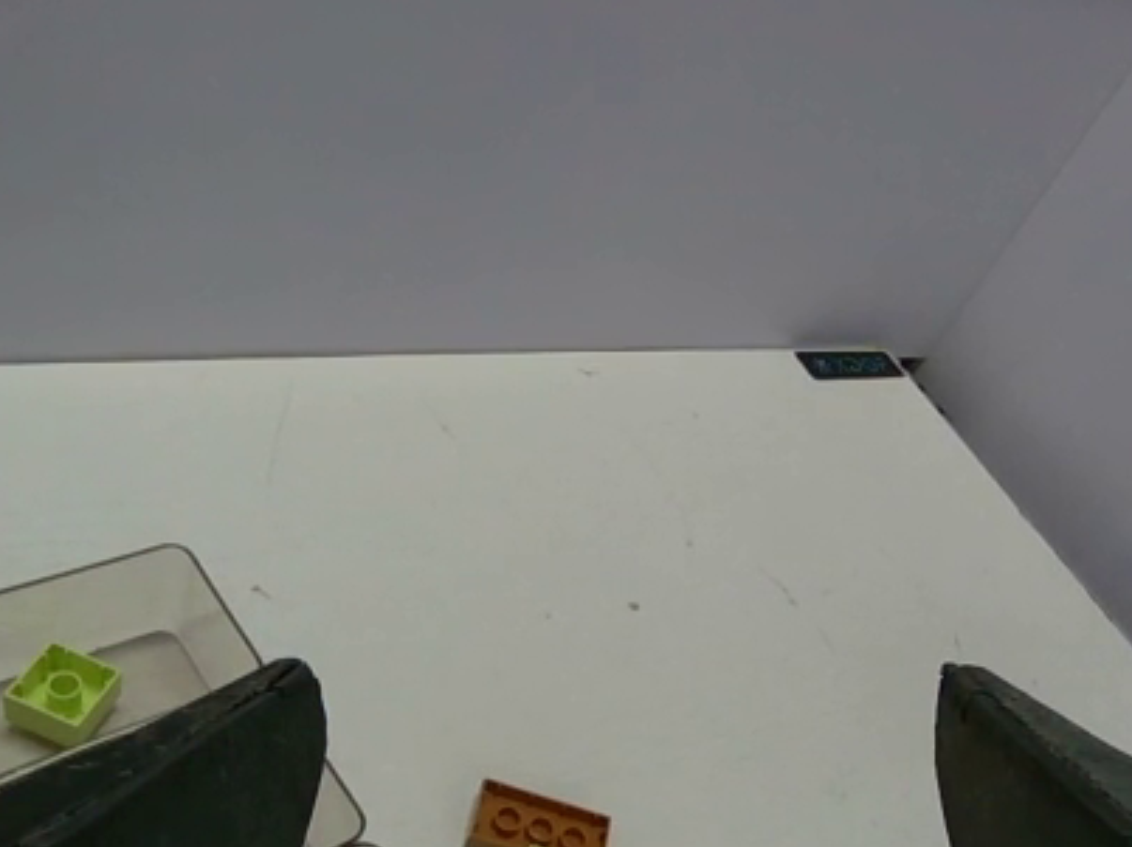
If the arm must stay on the far side of the orange brick near <511, 820> from the small lime lego near <68, 693>, which side of the orange brick near <511, 820> should it be on, right or left? Answer: right
If you flipped this picture across its horizontal axis, on which side of the orange brick near <511, 820> would the small lime lego near <68, 693> be: left or right? Answer: left
